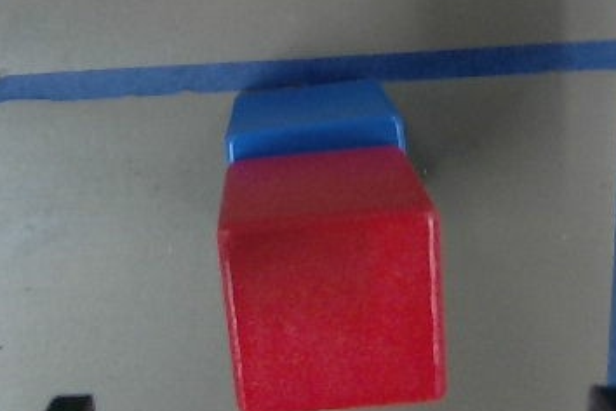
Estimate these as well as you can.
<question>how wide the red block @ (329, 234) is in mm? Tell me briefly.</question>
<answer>Width-wise, the red block @ (329, 234) comes in at 49mm.</answer>
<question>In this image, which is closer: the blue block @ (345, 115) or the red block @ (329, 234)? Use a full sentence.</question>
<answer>Of the red block @ (329, 234) and the blue block @ (345, 115), the one nearer the lens is the red block.</answer>
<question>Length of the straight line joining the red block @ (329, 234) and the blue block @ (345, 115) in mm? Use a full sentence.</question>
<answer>The distance of the red block @ (329, 234) from the blue block @ (345, 115) is about 55mm.</answer>
